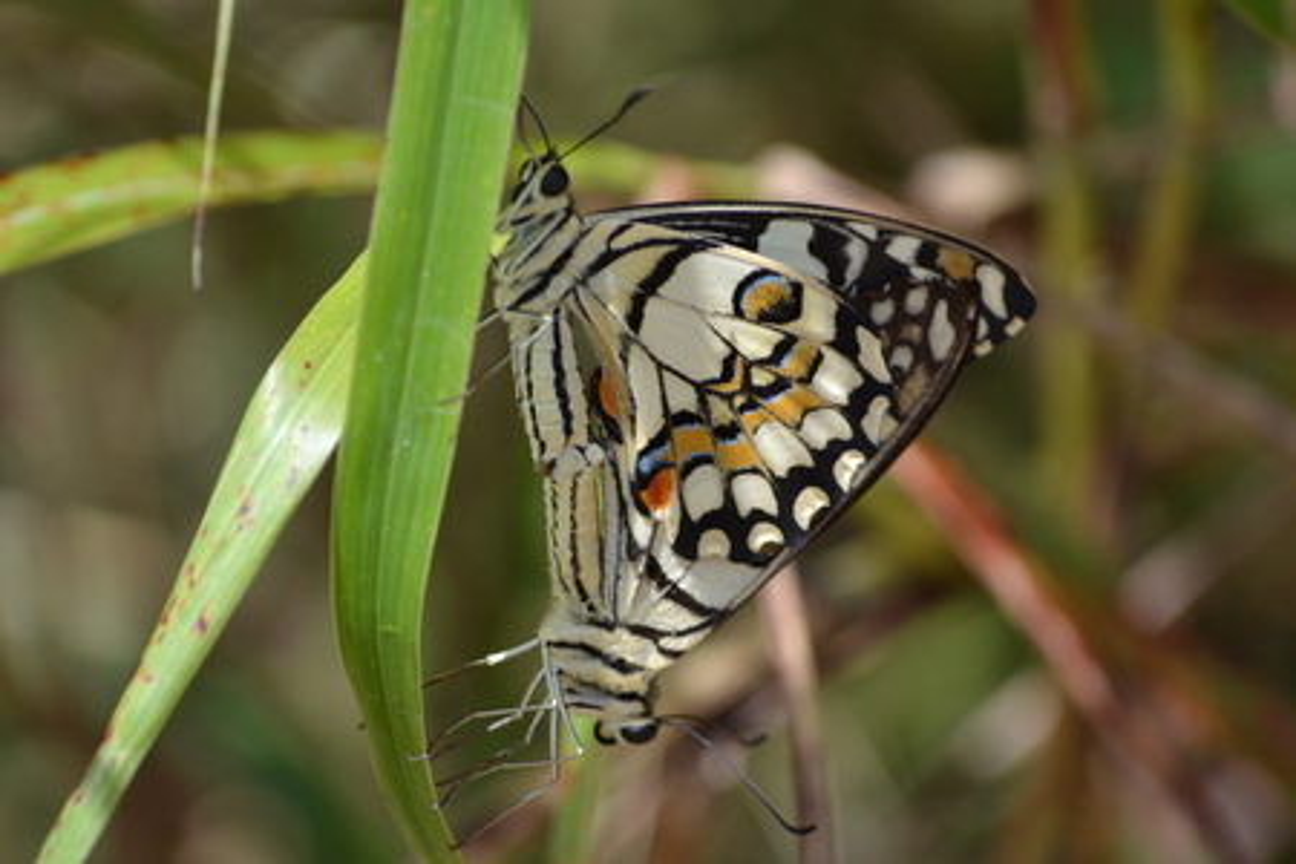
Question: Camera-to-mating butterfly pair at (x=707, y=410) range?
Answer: approximately 174 mm

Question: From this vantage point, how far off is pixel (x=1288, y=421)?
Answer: approximately 207 mm

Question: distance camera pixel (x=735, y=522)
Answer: approximately 174 mm

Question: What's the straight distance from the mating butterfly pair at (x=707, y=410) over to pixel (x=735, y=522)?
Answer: approximately 11 mm

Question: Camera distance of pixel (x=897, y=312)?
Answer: approximately 172 mm

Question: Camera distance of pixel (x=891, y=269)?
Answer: approximately 171 mm

